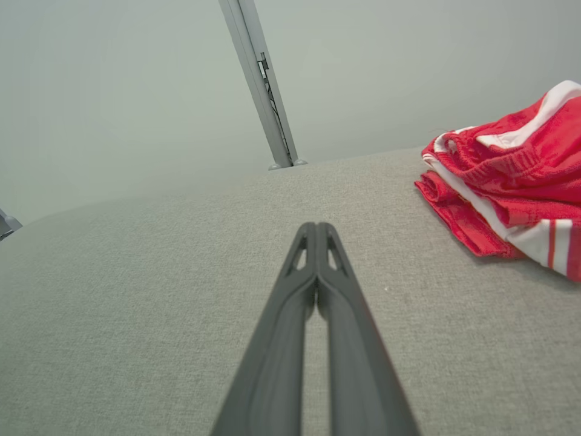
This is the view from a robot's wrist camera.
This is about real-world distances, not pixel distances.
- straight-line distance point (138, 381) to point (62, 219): 47.1 centimeters.
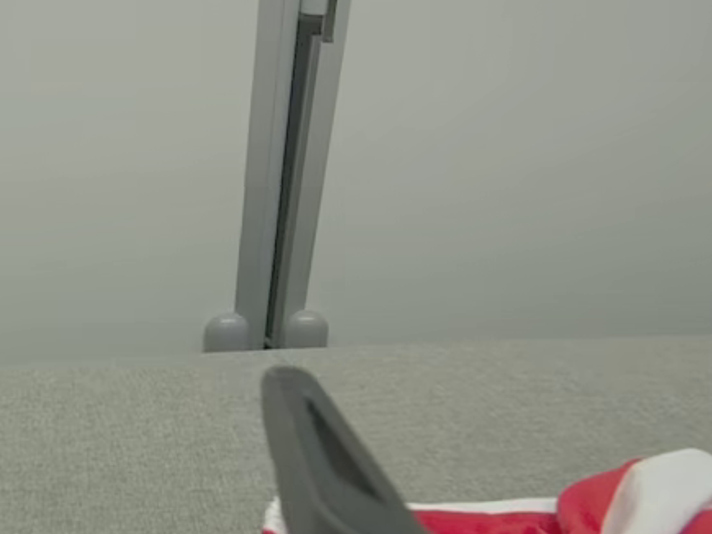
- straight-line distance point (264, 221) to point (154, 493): 41.3 centimeters.
